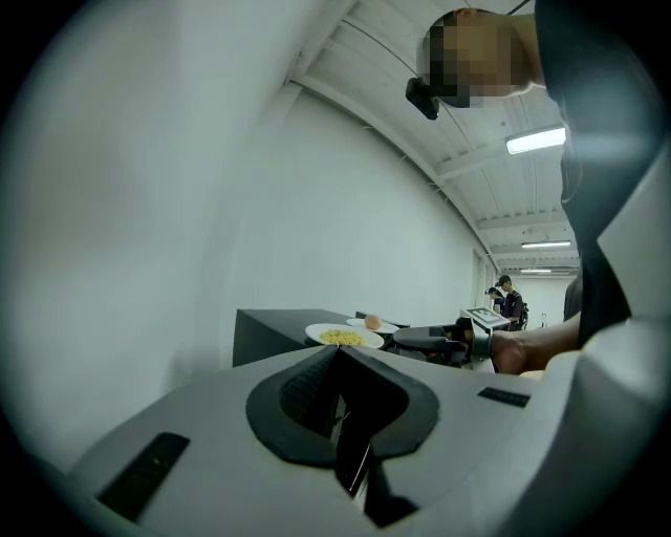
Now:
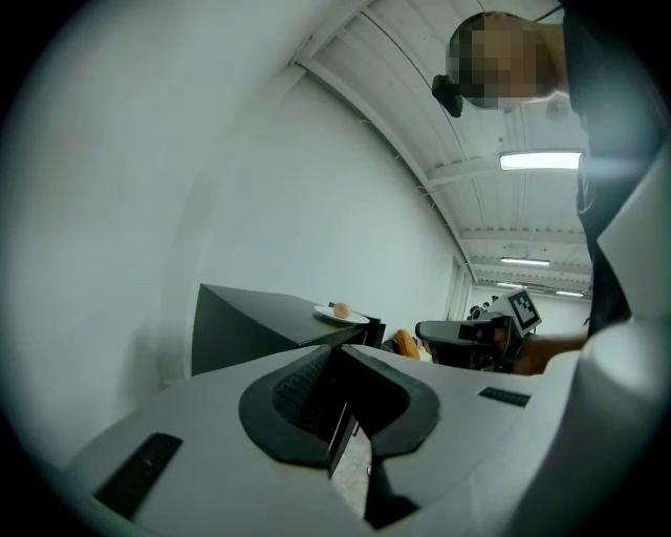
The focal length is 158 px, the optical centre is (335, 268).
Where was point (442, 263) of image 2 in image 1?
[463, 257]
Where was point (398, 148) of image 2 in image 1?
[404, 148]
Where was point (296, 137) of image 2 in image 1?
[304, 154]
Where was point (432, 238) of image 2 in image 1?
[449, 233]
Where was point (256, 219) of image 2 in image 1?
[277, 238]
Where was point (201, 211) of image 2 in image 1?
[225, 235]
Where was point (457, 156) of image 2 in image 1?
[463, 147]
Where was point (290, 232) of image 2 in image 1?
[311, 246]
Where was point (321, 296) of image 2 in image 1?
[349, 307]
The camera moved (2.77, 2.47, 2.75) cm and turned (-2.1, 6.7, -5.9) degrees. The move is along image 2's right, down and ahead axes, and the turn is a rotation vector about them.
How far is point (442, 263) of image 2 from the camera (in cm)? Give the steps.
Match in image 1: (463, 257)
Lens distortion: too large to triangulate
Depth: about 253.1 cm
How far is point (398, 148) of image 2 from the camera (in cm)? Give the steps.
Match in image 1: (404, 148)
Lens distortion: too large to triangulate
Depth: about 152.2 cm
